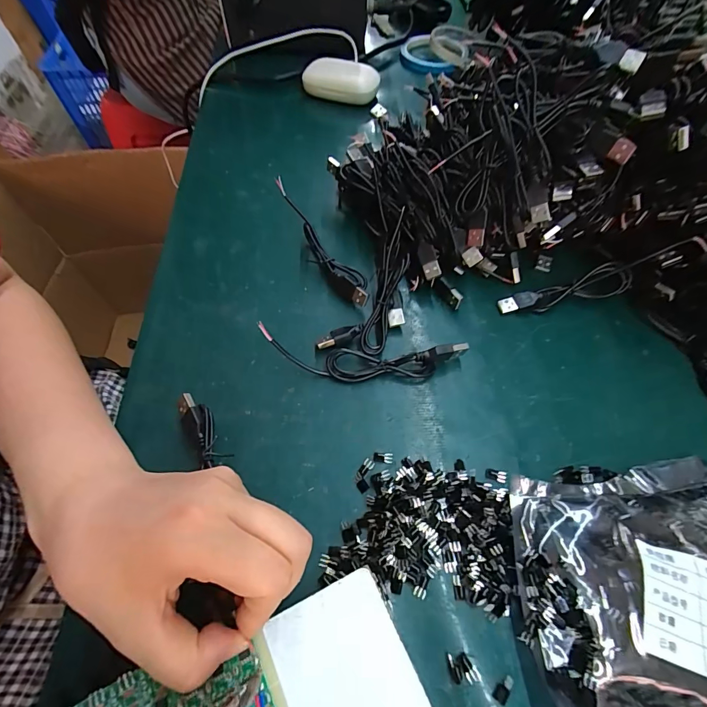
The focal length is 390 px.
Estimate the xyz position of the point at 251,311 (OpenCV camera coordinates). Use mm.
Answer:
(-81, -33, 312)

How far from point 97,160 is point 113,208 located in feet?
0.338

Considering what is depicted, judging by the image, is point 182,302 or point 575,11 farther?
point 575,11

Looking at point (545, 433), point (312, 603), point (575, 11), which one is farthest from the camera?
point (575, 11)

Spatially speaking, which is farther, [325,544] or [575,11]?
[575,11]

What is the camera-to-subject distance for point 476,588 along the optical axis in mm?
214

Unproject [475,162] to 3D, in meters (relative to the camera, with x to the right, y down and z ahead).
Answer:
(0.096, -0.150, 0.307)

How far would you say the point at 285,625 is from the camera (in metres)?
0.178

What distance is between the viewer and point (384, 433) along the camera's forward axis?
0.860 feet

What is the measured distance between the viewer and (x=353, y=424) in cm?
26.6

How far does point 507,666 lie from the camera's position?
0.646 ft

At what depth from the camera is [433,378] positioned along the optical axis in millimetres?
283

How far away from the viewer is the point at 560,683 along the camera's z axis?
0.599 feet

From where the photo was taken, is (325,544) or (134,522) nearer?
(134,522)

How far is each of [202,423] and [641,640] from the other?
248 millimetres

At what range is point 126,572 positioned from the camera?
15.0 cm

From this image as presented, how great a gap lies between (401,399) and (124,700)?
0.204 meters

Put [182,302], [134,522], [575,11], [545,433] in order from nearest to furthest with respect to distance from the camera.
1. [134,522]
2. [545,433]
3. [182,302]
4. [575,11]

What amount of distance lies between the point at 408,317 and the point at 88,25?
93.0cm

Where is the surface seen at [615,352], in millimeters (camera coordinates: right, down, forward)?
(198, -1, 295)

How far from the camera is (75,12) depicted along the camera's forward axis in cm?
75.5

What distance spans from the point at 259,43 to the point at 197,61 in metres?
0.431

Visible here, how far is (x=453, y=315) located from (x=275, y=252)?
0.540ft
